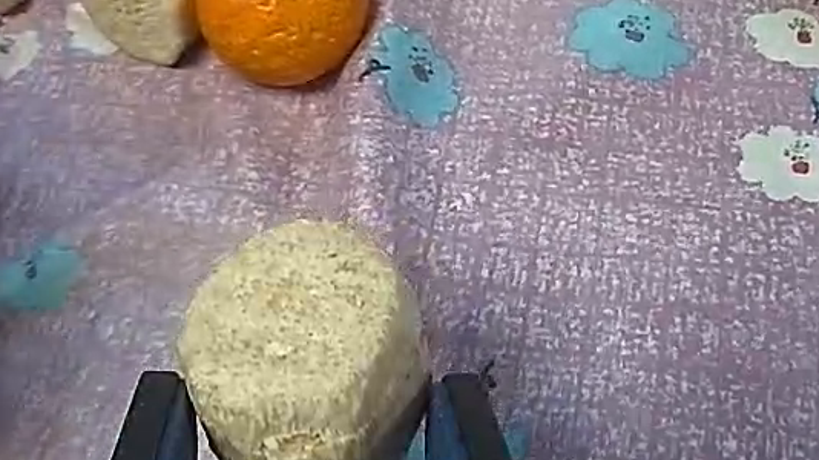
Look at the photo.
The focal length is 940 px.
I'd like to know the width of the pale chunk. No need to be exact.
34mm.
